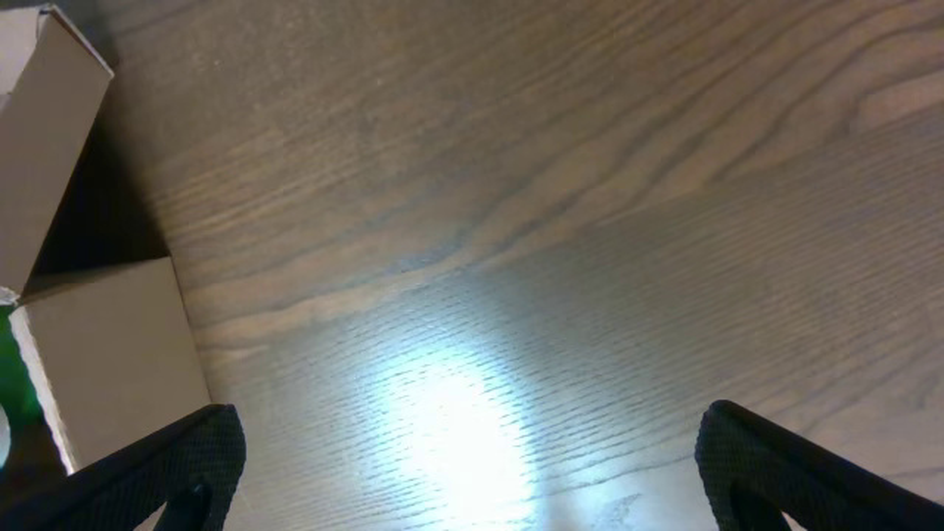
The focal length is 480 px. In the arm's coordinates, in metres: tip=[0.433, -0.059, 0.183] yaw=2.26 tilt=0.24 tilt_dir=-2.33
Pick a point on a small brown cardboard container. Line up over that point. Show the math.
Small brown cardboard container: at (99, 326)
Spot straight below the gripper: (479, 261)
Offset right in the picture ≈ -0.185 m
Offset up in the picture ≈ -0.023 m
Picture right, in the arm's axes = (cos(yaw), sin(yaw)) = (cos(2.26), sin(2.26)) = (-0.636, 0.772)
Picture up, in the arm's axes = (-sin(yaw), cos(yaw)) = (-0.772, -0.636)
Move = offset right · picture right + offset up · picture up = -0.185 · (-0.636, 0.772) + (-0.023) · (-0.772, -0.636) = (0.135, -0.128) m
Target = tip + move = (0.433, -0.059) + (0.135, -0.128) = (0.568, -0.187) m
Length of the move = √(0.135² + (-0.128)²) = 0.186 m
Lined up before the move (within 0.02 m)? 0.186 ≥ 0.02, so no
